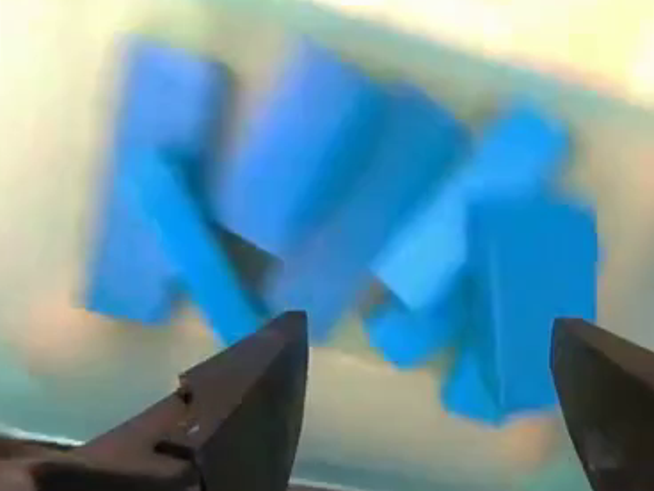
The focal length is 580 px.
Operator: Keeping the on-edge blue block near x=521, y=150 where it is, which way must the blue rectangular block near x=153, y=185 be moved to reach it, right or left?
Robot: right
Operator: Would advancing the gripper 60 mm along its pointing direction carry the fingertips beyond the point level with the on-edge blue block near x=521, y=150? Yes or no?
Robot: no
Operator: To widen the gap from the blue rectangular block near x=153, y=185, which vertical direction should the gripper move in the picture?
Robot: down
